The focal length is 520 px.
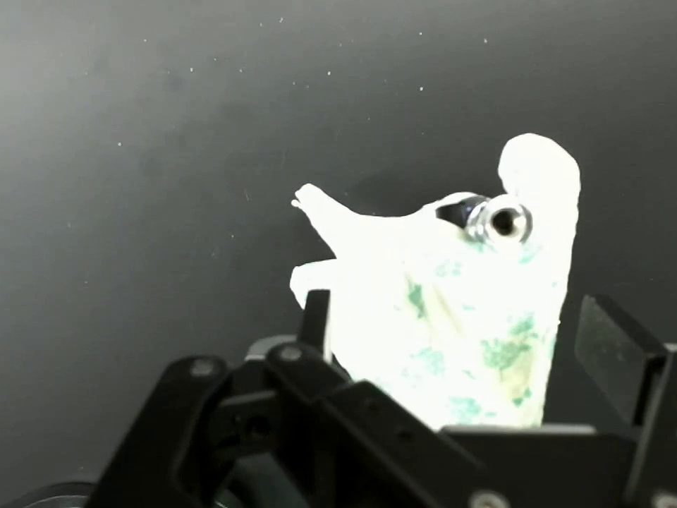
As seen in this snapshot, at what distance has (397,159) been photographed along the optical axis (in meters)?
0.327

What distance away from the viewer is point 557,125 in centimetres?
31.7

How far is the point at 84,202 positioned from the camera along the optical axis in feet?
1.126

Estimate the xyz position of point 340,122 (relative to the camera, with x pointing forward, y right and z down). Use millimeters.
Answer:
(321, 2, -82)

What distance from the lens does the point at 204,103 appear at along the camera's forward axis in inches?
12.64

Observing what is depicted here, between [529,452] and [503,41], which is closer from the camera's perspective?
[529,452]

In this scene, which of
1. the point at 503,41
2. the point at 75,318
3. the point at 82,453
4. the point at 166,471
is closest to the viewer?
the point at 166,471

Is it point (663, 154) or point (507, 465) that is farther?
point (663, 154)

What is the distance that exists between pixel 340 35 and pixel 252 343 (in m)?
0.212

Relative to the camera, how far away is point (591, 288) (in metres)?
0.349

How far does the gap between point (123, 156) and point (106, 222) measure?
46 mm

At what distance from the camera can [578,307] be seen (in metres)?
0.354

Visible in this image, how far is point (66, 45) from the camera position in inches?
12.36

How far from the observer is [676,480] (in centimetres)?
7.1

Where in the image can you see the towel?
(450, 310)

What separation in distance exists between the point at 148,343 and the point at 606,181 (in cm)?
33.0

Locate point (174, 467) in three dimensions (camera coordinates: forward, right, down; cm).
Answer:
(8.5, -2.6, 3.4)

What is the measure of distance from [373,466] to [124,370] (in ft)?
1.126
